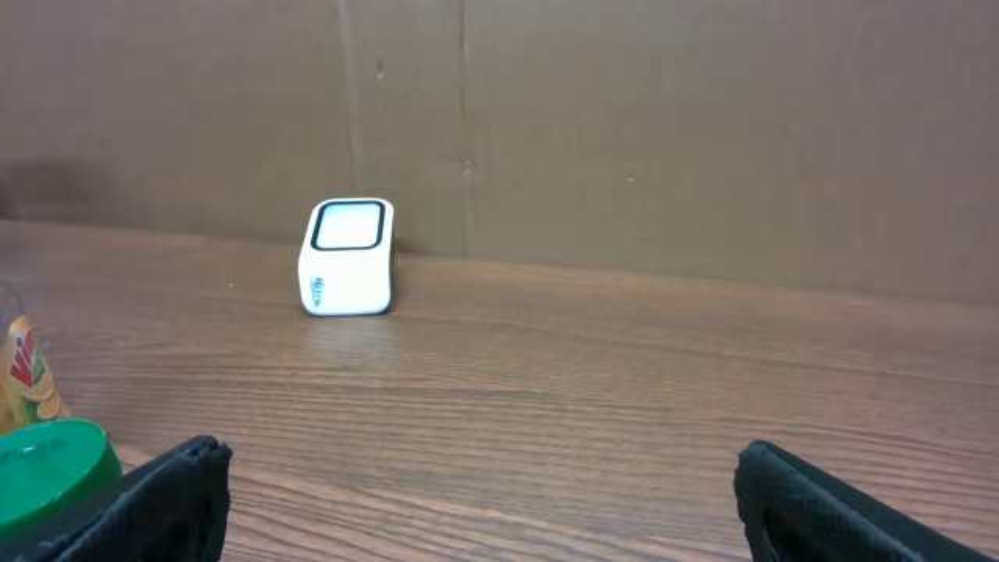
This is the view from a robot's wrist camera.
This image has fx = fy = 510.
[request] distance left right from fingers to the scanner at 347,258? Report lengths in cm.
[reply] left by 15 cm
[request] Suppose you drive the end effector forward by 20 cm. Would you still come up short of the scanner at 347,258? (yes/no)
[reply] yes
